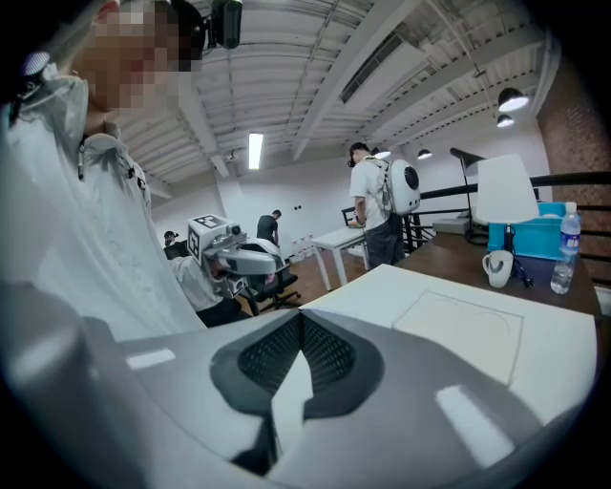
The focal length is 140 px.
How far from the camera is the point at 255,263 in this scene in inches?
8.03

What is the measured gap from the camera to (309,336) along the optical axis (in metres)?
0.09

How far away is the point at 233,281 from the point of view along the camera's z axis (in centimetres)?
25.1

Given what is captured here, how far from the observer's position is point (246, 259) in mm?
204

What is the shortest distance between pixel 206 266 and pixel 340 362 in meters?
0.26

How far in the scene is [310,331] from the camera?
88 millimetres

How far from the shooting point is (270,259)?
8.10 inches

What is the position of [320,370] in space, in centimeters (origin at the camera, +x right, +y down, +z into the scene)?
(1.0, 8.8, 7.9)

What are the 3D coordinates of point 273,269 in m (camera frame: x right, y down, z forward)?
(-0.048, 0.042, 0.208)

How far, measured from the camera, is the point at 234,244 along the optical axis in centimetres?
25.9

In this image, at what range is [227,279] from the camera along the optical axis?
0.823ft

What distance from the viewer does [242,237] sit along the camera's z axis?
0.916 feet

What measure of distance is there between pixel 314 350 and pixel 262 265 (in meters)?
0.14

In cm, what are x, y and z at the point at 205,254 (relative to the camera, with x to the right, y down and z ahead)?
(-17.0, 2.3, 21.5)
